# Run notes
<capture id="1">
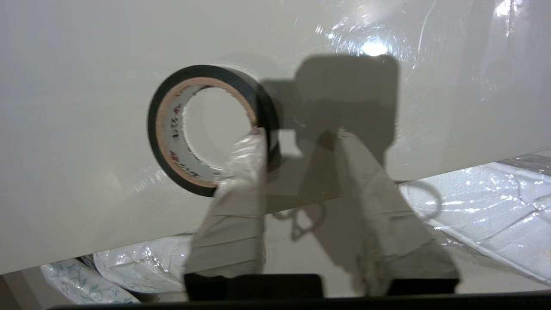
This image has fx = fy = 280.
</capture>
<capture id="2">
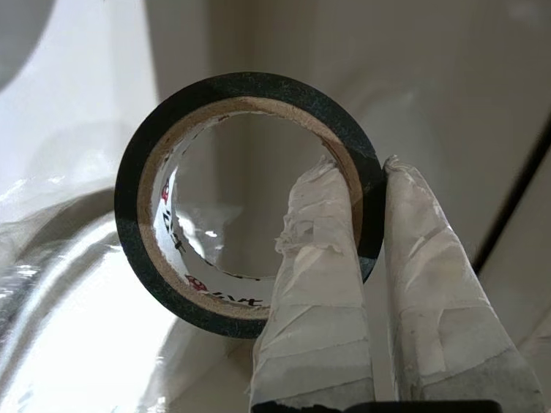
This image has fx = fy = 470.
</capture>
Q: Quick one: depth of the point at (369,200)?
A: 120 mm
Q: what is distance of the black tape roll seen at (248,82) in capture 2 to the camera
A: 122 mm
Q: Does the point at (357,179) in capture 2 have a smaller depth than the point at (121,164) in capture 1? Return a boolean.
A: true
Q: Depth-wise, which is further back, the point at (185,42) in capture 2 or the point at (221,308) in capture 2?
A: the point at (185,42) in capture 2
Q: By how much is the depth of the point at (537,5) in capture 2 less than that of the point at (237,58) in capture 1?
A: 39 mm
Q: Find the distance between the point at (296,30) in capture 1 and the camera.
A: 172 mm
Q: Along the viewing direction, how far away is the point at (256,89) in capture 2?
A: 122 mm
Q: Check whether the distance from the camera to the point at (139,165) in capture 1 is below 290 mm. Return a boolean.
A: true
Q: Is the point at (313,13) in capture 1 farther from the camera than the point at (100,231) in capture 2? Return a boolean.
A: false
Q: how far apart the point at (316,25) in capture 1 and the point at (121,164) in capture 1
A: 179 mm
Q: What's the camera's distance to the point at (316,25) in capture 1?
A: 171 mm
